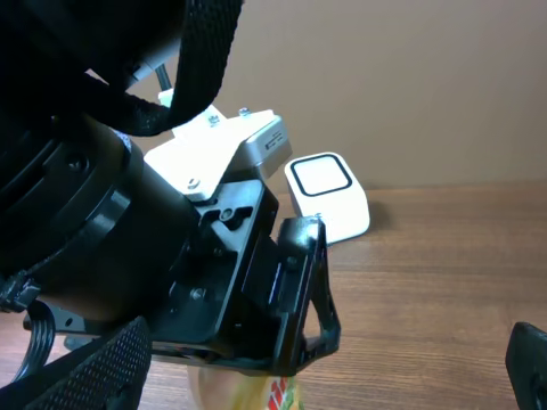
Q: fingertips to the bottle under 4 cm?
A: No.
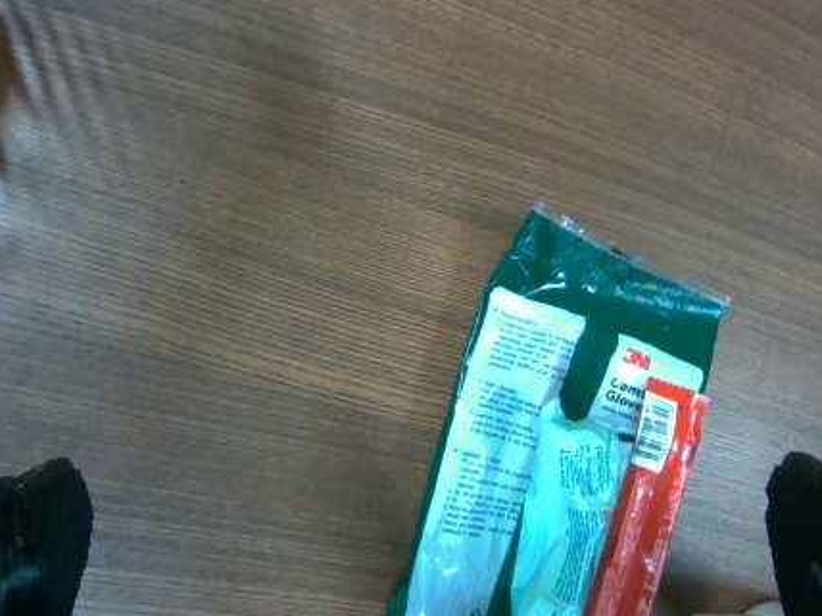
Q: fingertips to the small barcode label under 47 cm?
A: Yes.
